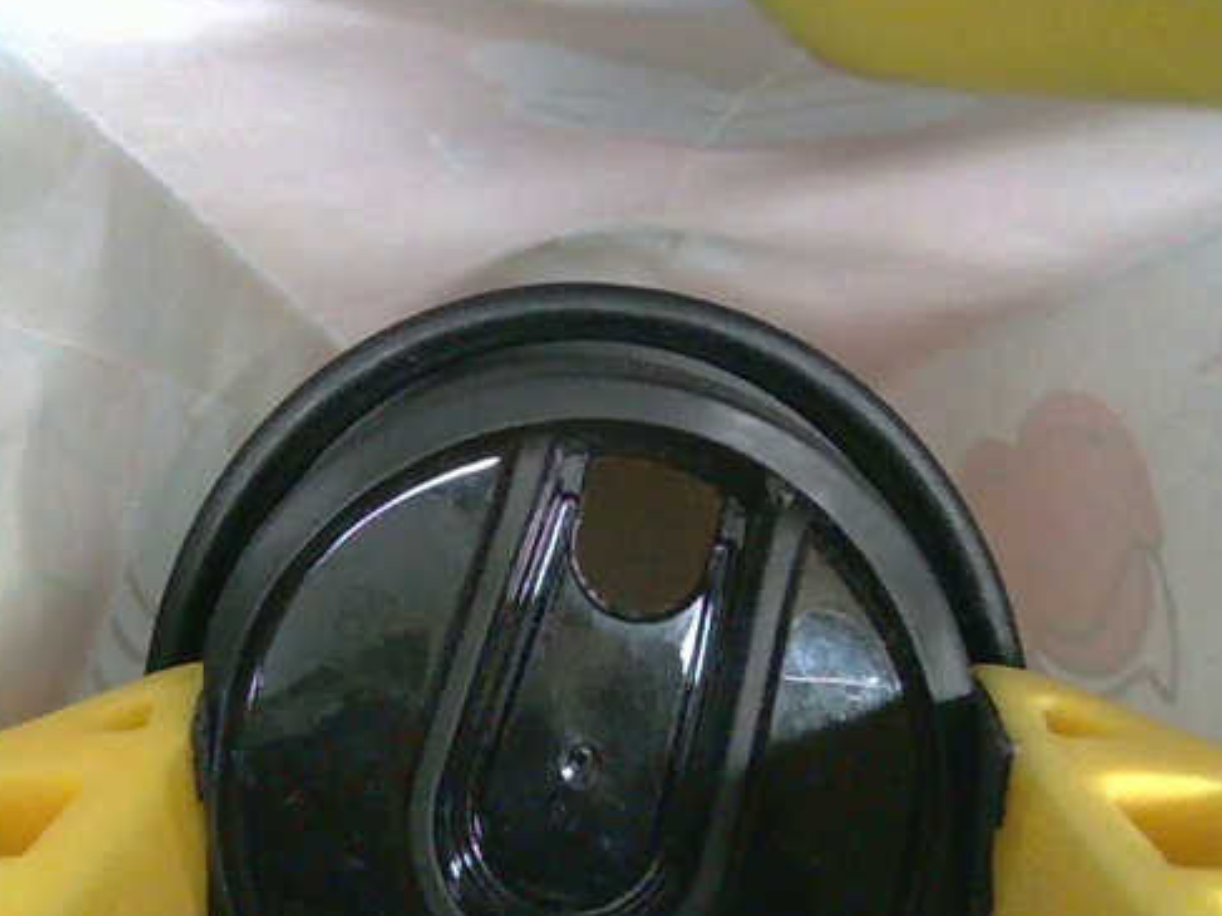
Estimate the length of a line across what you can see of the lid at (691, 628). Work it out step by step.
Actual span ≈ 8.0 cm
Edge pixels: (159, 628), (1012, 628)
Apparent span = 1012 - 159 = 853 px
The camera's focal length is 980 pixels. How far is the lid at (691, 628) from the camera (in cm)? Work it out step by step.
Distance from the camera = focal length · actual span / apparent span = 980 · 8.0 / 853 = 9.2 cm
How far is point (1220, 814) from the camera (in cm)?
6.9
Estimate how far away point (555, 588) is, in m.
0.085
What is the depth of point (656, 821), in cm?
8.2
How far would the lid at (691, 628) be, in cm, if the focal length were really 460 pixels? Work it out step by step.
Distance from the camera = focal length · actual span / apparent span = 460 · 8.0 / 853 = 4.3 cm
